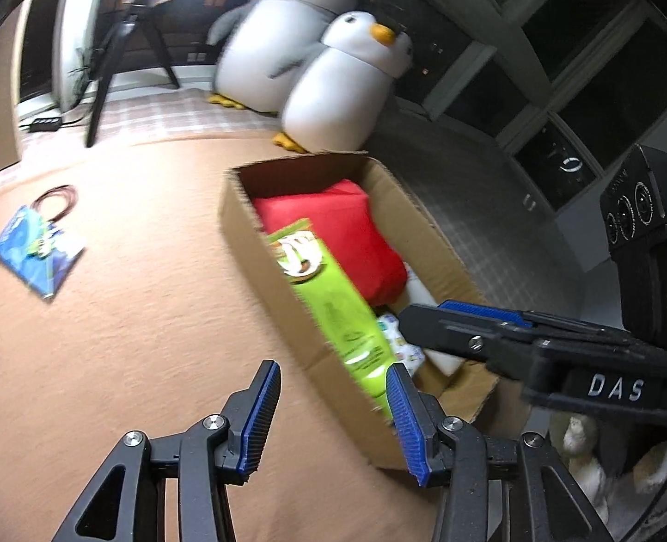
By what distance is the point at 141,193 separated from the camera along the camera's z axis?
0.723ft

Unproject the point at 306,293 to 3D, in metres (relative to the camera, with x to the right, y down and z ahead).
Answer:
(-0.018, 0.015, 0.187)

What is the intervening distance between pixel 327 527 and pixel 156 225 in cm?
28.0

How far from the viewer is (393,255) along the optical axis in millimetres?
228

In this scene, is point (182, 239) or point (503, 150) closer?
point (182, 239)

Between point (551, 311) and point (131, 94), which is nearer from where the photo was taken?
point (131, 94)

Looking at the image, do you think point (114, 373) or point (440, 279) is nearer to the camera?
point (114, 373)

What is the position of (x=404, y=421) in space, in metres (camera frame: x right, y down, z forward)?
(0.024, 0.049, 0.082)

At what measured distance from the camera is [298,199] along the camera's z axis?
0.746 feet

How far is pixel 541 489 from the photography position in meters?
0.039

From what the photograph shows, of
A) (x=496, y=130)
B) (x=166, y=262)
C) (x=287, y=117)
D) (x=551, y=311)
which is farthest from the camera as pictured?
(x=496, y=130)

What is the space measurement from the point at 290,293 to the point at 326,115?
228 millimetres

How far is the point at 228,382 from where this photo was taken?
178 millimetres

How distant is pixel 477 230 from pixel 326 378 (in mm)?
430

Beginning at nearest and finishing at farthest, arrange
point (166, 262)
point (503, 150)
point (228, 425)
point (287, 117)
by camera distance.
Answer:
point (228, 425), point (166, 262), point (287, 117), point (503, 150)

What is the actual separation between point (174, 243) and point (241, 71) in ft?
0.875

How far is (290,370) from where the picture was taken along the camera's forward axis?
204 millimetres

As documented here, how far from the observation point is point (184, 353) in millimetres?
174

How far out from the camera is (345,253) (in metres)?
0.212

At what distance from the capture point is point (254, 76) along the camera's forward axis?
309mm

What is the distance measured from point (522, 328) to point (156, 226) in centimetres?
26.3

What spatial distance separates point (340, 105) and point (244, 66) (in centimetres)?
15.7

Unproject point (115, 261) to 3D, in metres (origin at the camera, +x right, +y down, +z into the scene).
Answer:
(-0.175, -0.011, 0.180)
